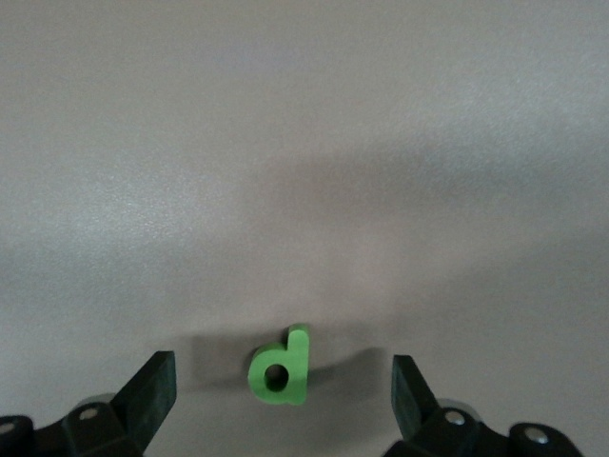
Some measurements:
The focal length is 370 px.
Straight-line range from the fingertips to the green letter: 0.9 centimeters.
